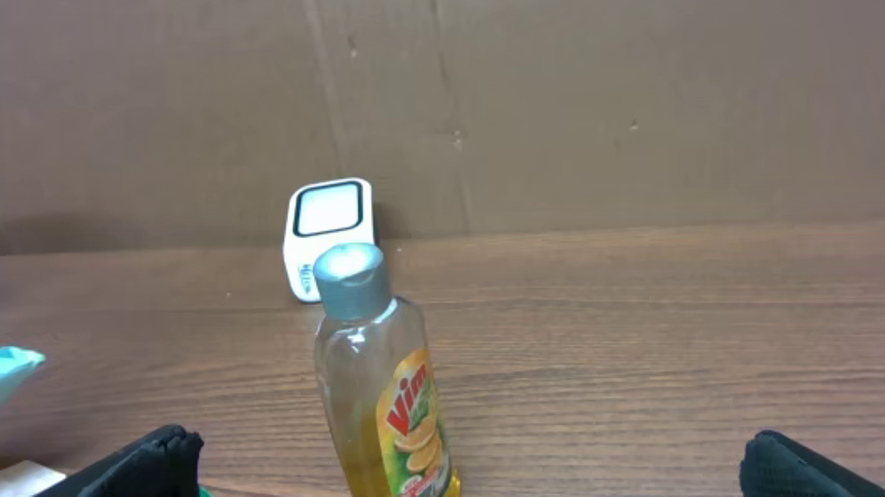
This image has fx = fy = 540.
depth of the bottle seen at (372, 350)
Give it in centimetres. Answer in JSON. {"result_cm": 24}
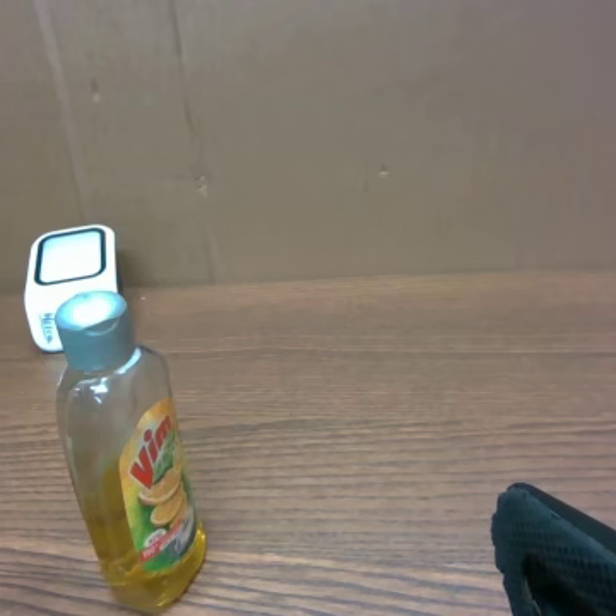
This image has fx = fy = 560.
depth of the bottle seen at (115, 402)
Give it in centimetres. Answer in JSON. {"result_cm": 24}
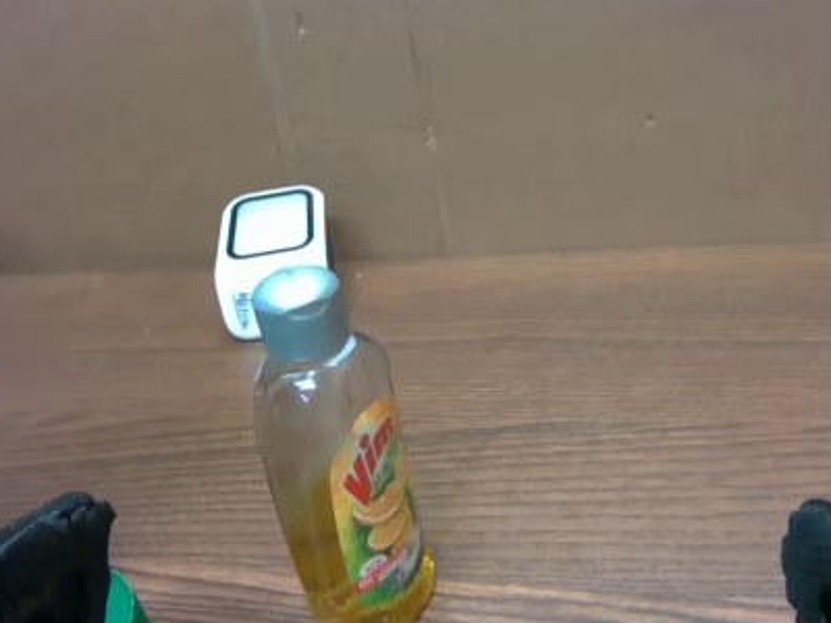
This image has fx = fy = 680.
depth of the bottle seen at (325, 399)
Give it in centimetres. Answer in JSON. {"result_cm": 24}
